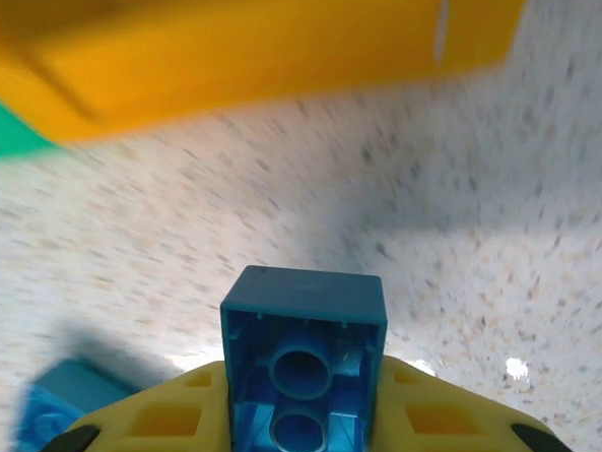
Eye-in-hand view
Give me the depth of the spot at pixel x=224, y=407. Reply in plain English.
Along the camera's viewing axis, the spot at pixel x=224, y=407 is 68 mm out.
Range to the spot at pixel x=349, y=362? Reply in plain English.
From the lens, the spot at pixel x=349, y=362 is about 86 mm away.
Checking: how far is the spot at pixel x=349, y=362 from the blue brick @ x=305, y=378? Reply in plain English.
Between the spot at pixel x=349, y=362 and the blue brick @ x=305, y=378, the distance is 10 mm.
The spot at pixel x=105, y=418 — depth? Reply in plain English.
The scene depth at the spot at pixel x=105, y=418 is 63 mm.
